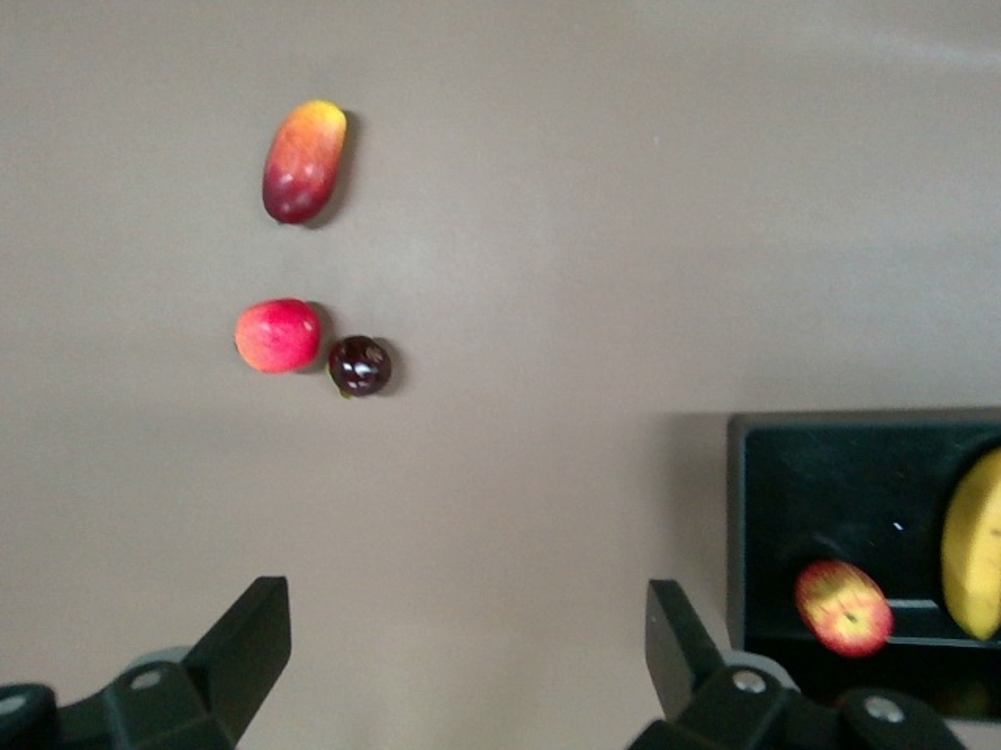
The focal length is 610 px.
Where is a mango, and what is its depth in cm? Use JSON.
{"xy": [304, 157], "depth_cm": 56.0}
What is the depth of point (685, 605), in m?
0.135
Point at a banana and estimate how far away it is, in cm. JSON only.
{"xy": [972, 535], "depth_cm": 51.2}
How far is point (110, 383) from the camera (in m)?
0.681
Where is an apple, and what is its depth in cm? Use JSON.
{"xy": [842, 605], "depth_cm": 50.8}
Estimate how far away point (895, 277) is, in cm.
53.6
